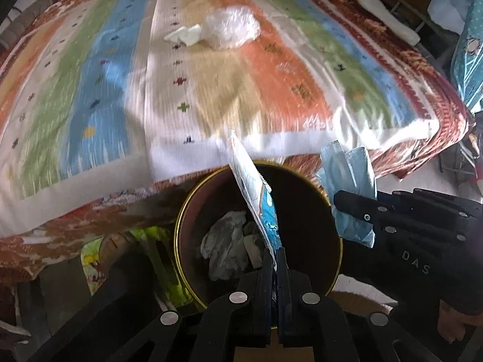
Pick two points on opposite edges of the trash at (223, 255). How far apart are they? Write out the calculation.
Real size ≈ 13.7 cm
Edges: (222, 217), (225, 280)
Size in the image = √((225 − 222)² + (280 − 217)²) = 63 px
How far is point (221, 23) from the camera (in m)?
0.258
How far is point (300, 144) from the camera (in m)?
0.333
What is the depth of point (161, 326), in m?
0.060
